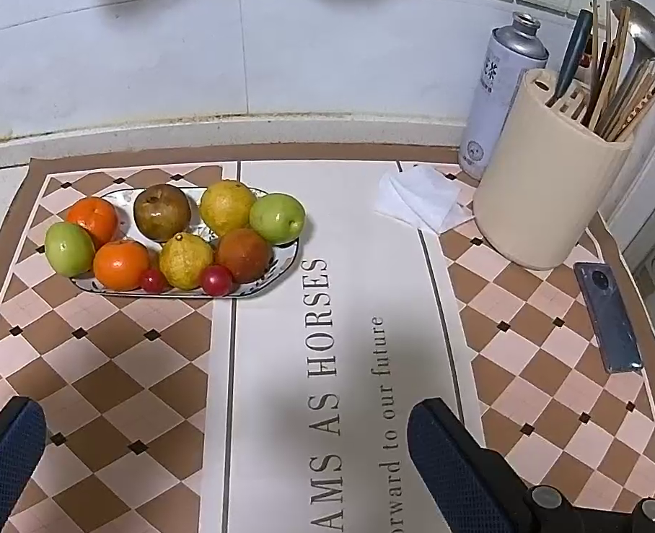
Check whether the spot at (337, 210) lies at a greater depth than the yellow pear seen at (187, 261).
Yes.
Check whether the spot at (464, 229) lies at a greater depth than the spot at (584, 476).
Yes.
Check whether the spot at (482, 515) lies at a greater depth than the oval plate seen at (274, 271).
No.
